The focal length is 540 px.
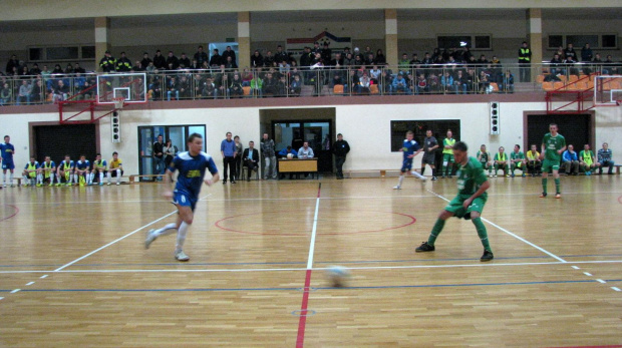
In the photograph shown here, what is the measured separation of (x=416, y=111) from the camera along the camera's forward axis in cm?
2509

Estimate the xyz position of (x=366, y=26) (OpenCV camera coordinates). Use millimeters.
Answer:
(3272, -8665, 31906)

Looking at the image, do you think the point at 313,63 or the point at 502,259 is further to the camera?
the point at 313,63

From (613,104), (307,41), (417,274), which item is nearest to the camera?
(417,274)

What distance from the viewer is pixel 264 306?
5375mm

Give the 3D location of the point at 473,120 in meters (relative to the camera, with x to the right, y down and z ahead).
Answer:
(7.49, -2.46, 25.11)

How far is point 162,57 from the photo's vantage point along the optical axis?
2725cm

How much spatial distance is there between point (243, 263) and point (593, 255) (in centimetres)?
474

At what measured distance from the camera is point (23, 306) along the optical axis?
18.1 ft

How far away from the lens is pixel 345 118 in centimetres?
2536

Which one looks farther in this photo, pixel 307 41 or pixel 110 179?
pixel 307 41

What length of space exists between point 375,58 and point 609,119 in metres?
11.4

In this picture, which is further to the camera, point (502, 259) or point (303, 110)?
point (303, 110)

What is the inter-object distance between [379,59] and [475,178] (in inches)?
789

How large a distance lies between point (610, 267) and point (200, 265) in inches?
204

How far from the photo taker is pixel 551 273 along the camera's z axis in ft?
21.1

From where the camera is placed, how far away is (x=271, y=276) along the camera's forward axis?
21.6 feet

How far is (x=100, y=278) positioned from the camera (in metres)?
6.67

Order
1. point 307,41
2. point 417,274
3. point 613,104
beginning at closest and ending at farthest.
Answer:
point 417,274
point 613,104
point 307,41

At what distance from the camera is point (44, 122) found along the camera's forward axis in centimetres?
2566

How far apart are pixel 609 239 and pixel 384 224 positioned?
3.86 m

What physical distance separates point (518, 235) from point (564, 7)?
2312cm

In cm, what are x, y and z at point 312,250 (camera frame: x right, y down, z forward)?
(2, 114, 815)
